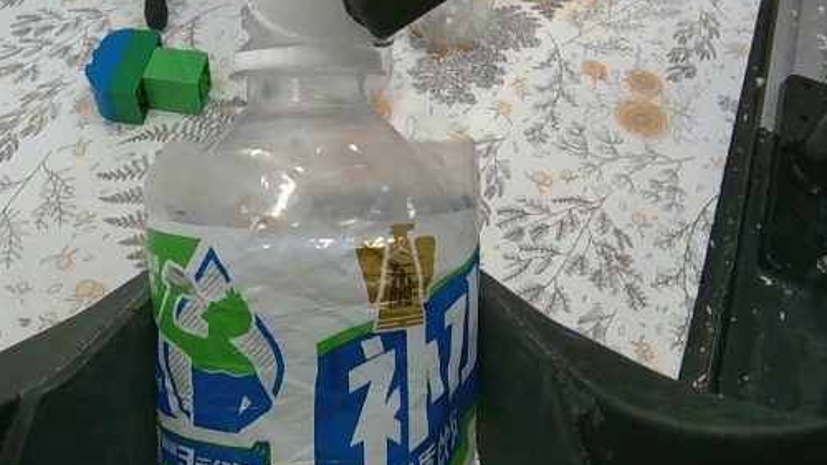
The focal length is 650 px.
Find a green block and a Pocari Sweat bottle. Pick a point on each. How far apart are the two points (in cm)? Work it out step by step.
Green block: pixel (177, 78), depth ~ 44.2 cm
Pocari Sweat bottle: pixel (313, 237), depth ~ 10.4 cm
Offset in the image plane ~ 13.4 cm
Depth offset = 44.2 - 10.4 = 33.8 cm
Distance = sqrt(offset in the image plane**2 + depth offset**2) = sqrt(13.4**2 + 33.8**2) = 36.4 cm
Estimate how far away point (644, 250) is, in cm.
41.5
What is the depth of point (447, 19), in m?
0.505
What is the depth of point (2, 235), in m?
0.400
